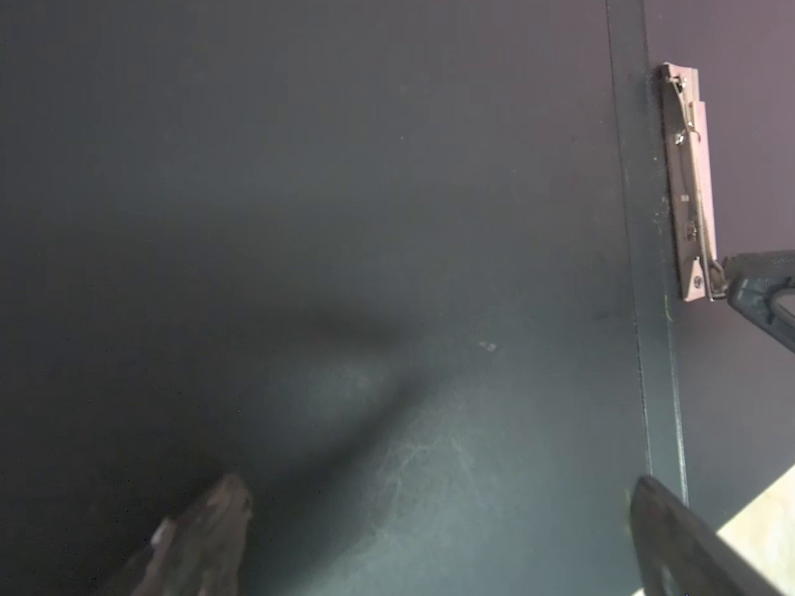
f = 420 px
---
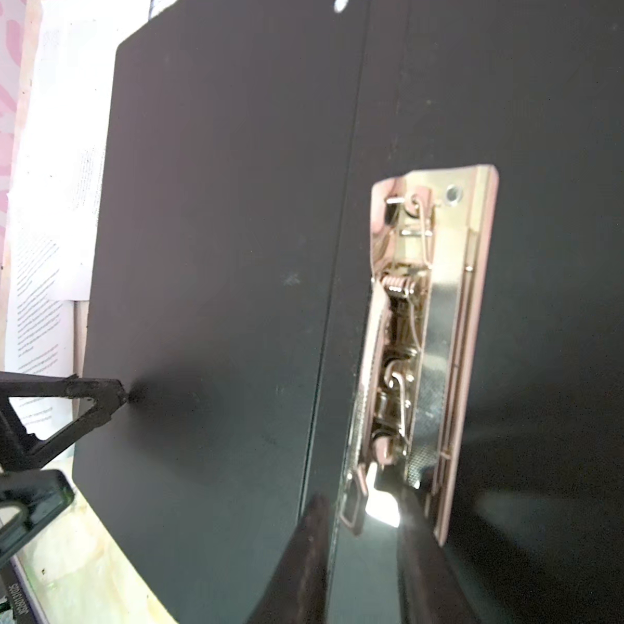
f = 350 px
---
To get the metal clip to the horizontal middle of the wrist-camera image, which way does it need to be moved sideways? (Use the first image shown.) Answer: Left
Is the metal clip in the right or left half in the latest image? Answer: Right
